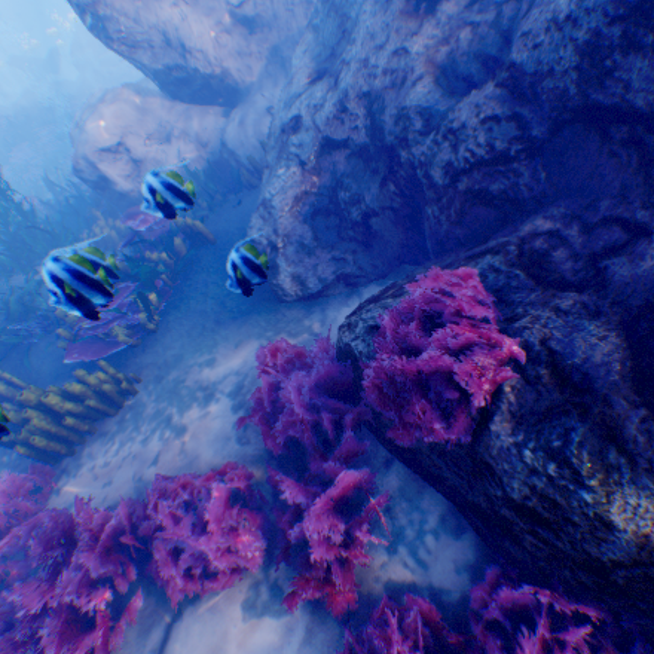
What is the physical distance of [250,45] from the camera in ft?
34.3

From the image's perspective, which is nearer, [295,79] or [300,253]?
[300,253]

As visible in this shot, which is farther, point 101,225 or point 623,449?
point 101,225

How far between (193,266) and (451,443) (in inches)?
238

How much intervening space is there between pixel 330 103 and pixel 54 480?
6.41 metres

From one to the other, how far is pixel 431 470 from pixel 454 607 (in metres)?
1.04

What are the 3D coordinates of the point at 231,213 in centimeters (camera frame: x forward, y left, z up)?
(924, 179, 218)

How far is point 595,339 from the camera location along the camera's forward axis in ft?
11.5

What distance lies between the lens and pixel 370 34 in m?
6.77

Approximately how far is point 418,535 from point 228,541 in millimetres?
1668

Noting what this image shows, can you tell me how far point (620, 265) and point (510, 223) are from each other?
1341 millimetres

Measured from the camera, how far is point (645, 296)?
3.61m

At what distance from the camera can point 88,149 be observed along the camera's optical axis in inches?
412

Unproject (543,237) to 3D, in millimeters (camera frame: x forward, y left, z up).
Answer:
(4314, -2042, 846)

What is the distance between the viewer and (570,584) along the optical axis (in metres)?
3.18

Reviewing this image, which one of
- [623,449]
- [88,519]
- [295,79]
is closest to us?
[623,449]

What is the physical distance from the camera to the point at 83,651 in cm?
425

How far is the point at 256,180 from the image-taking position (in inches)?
387

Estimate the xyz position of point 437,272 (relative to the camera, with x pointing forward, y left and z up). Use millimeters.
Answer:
(4037, -968, 470)

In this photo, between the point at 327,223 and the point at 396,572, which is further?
the point at 327,223

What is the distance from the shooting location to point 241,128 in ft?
31.9

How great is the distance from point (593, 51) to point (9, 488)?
7.86 meters

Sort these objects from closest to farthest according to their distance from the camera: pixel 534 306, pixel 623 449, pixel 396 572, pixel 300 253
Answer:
pixel 623 449
pixel 534 306
pixel 396 572
pixel 300 253
